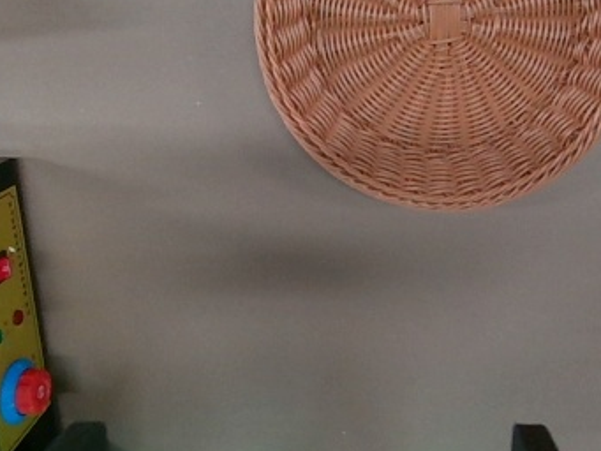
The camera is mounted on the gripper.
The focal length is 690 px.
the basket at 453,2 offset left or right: 0.085 metres to the right
